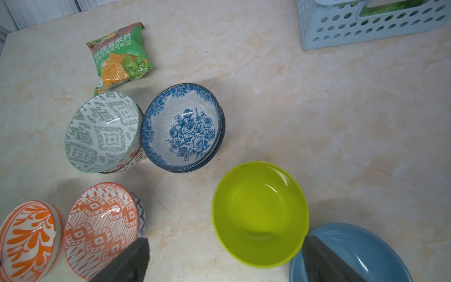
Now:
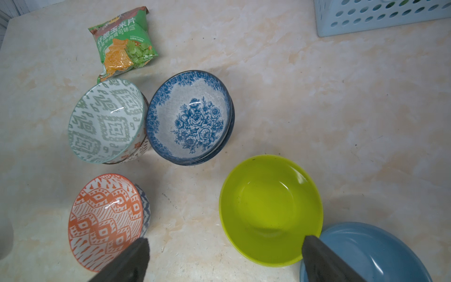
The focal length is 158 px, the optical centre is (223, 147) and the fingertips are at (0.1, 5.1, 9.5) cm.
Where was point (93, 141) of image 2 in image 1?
[90, 151]
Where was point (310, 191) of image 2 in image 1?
[297, 195]
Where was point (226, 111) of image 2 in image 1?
[217, 121]
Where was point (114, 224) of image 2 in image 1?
[109, 232]
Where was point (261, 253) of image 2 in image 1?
[253, 256]
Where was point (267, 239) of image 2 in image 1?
[259, 242]
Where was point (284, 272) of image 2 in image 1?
[276, 274]
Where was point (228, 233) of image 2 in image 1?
[221, 237]
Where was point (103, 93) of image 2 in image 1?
[100, 105]
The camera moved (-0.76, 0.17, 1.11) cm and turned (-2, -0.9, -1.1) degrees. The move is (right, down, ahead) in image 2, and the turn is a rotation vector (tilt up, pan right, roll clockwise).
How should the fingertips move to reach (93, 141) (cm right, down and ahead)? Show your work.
Same point in image 1: (90, 151)
Lens distortion: small
With the camera's turn undone = (90, 151) rotated by (2, 0.9, 1.1) degrees = (94, 143)
Disparity in y = 143 − 141 = 2 px, too small to triangulate
Estimated depth ≈ 23.2 cm
Right of the camera = (x − centre x) × depth ÷ focal length = (93 − 223) × 23.2 ÷ 158 = -19.1 cm
Down from the camera = (y − centre y) × depth ÷ focal length = (141 − 147) × 23.2 ÷ 158 = -0.9 cm
Offset = (right, down, depth) − fingertips = (-19.1, -0.9, 23.2) − (0.1, 5.1, 9.5) = (-19.2, -6.0, 13.7) cm
Between the fingers? no
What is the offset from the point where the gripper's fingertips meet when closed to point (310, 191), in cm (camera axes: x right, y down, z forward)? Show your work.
Same point in image 1: (297, 195)
Lens distortion: small
With the camera's turn undone = (297, 195) rotated by (2, 0.9, 1.1) degrees = (298, 191)
Disparity in x = 298 − 310 = -12 px
Pixels from centre = 298 − 223 = 75 px
Depth = (focal length × move right − pixels from centre × move ahead) ÷ disparity = (158 × (-0.76) − 75 × 1.11) ÷ (-12) = (-120.08 − 83.25) ÷ (-12) = -203.33 ÷ (-12) = 16.9 cm
Right of the camera ≈ 9.3 cm
Down from the camera ≈ 4.4 cm
Offset = (right, down, depth) − fingertips = (9.3, 4.4, 16.9) − (0.1, 5.1, 9.5) = (9.2, -0.7, 7.4) cm
Between the fingers? no
